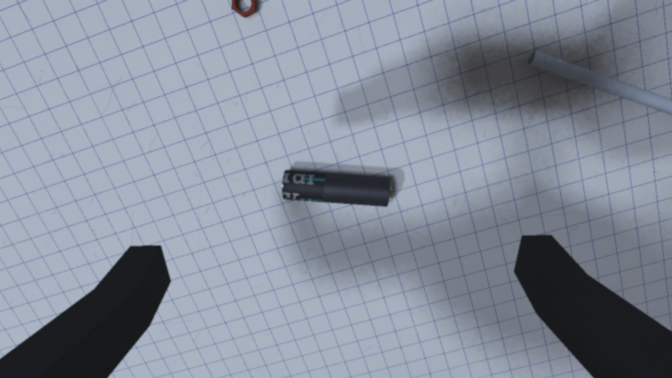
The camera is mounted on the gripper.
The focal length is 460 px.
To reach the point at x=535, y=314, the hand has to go right.
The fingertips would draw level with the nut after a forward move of 4.1 inches.
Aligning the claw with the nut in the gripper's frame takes 1.5 inches to the left and 2.1 inches up.
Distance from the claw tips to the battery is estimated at 3.2 inches.
